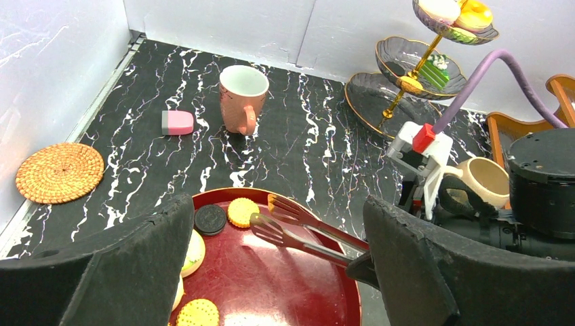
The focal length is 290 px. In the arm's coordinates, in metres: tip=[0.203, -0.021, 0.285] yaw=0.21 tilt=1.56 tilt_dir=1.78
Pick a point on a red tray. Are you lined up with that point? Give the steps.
Red tray: at (272, 286)
Where the gripper would land if lowered vertically: (227, 319)
Gap right in the image ≈ 0.055 m
Gap up in the image ≈ 0.041 m
Image right, in the arm's axes = (cos(yaw), sin(yaw)) = (cos(0.21), sin(0.21)) = (0.978, 0.208)
Image up, in the arm's axes = (-sin(yaw), cos(yaw)) = (-0.208, 0.978)
Move = gap right × image right + gap up × image up = 0.055 × (0.978, 0.208) + 0.041 × (-0.208, 0.978) = (0.045, 0.052) m
Target = tip + move = (0.203, -0.021) + (0.045, 0.052) = (0.248, 0.031) m
Distance to move = √(0.045² + 0.052²) = 0.069 m
Lined up (within 0.02 m)? 0.069 ≥ 0.02, so no
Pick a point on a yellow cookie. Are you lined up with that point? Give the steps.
Yellow cookie: at (242, 207)
Where the gripper would land if lowered vertically: (227, 319)
Gap right in the image ≈ 0.004 m
Gap up in the image ≈ 0.148 m
Image right, in the arm's axes = (cos(yaw), sin(yaw)) = (cos(0.21), sin(0.21)) = (0.978, 0.208)
Image up, in the arm's axes = (-sin(yaw), cos(yaw)) = (-0.208, 0.978)
Move = gap right × image right + gap up × image up = 0.004 × (0.978, 0.208) + 0.148 × (-0.208, 0.978) = (-0.027, 0.146) m
Target = tip + move = (0.203, -0.021) + (-0.027, 0.146) = (0.176, 0.125) m
Distance to move = √((-0.027)² + 0.146²) = 0.148 m
Lined up (within 0.02 m)? 0.148 ≥ 0.02, so no
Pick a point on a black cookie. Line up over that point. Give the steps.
Black cookie: at (210, 217)
Where the gripper would land if lowered vertically: (227, 319)
Gap right in the image ≈ -0.039 m
Gap up in the image ≈ 0.127 m
Image right, in the arm's axes = (cos(yaw), sin(yaw)) = (cos(0.21), sin(0.21)) = (0.978, 0.208)
Image up, in the arm's axes = (-sin(yaw), cos(yaw)) = (-0.208, 0.978)
Move = gap right × image right + gap up × image up = -0.039 × (0.978, 0.208) + 0.127 × (-0.208, 0.978) = (-0.065, 0.116) m
Target = tip + move = (0.203, -0.021) + (-0.065, 0.116) = (0.138, 0.095) m
Distance to move = √((-0.065)² + 0.116²) = 0.133 m
Lined up before the move (within 0.02 m)? 0.133 ≥ 0.02, so no
